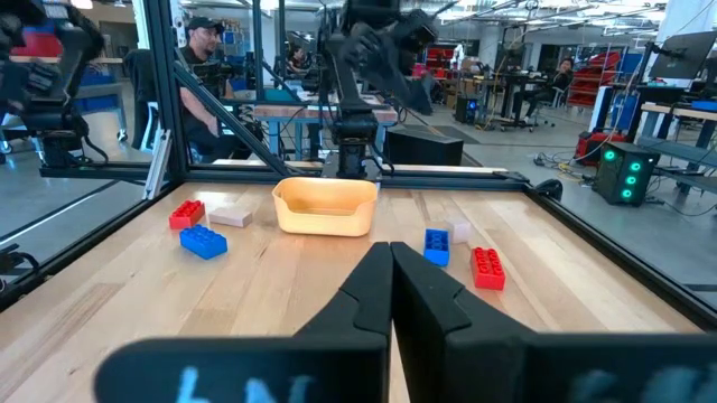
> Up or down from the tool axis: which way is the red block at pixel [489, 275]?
down
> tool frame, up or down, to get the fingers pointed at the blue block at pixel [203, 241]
down
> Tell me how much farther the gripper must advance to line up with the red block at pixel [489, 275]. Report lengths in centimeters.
26.6cm
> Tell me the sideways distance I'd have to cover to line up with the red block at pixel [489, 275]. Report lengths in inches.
right: 5.6in
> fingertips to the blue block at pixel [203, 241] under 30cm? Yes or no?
no
